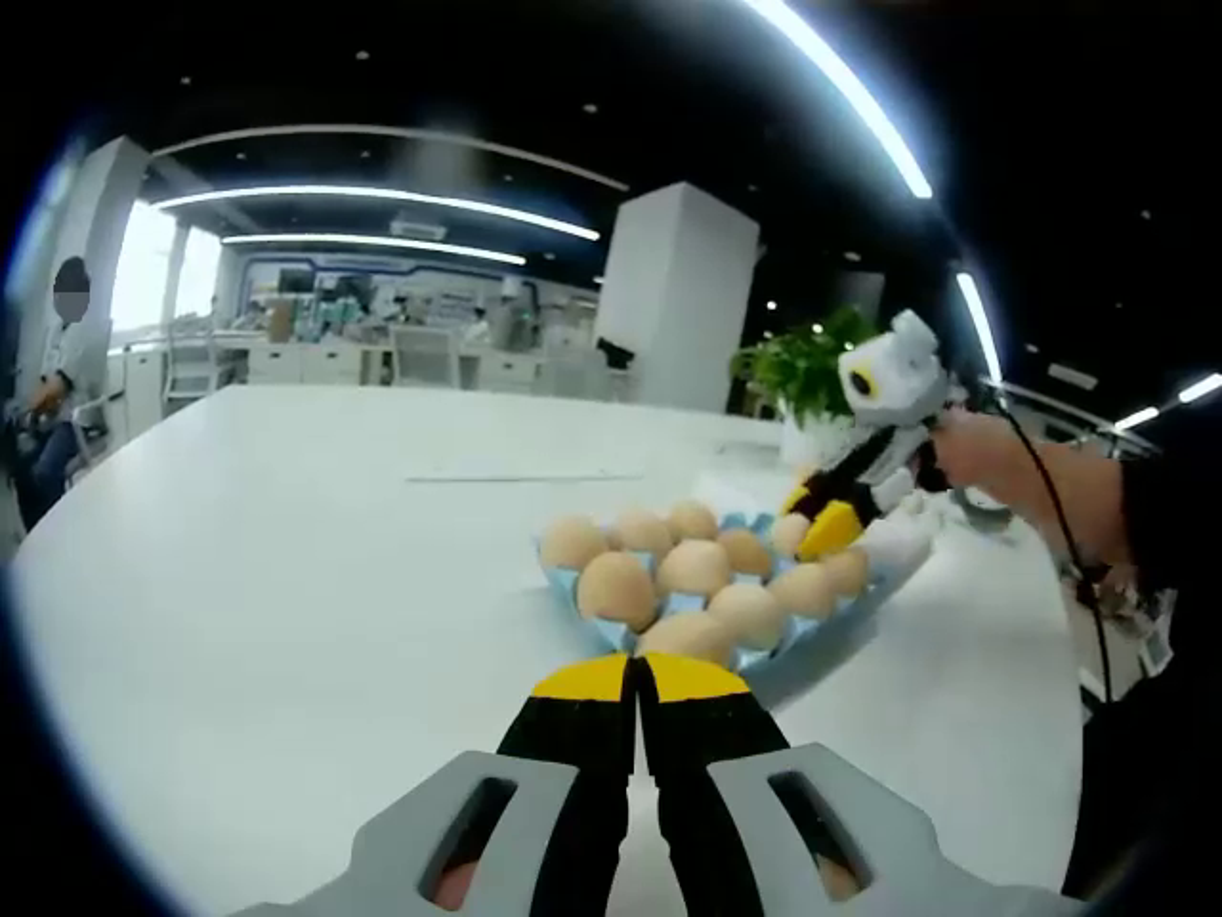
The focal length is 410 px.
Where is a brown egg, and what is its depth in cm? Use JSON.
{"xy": [697, 568], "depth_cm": 20.4}
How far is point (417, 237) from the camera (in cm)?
404.5
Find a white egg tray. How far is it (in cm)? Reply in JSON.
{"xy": [888, 583], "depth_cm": 31.7}
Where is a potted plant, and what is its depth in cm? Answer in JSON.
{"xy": [791, 367], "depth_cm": 73.3}
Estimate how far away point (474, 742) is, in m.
0.123
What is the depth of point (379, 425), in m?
0.512
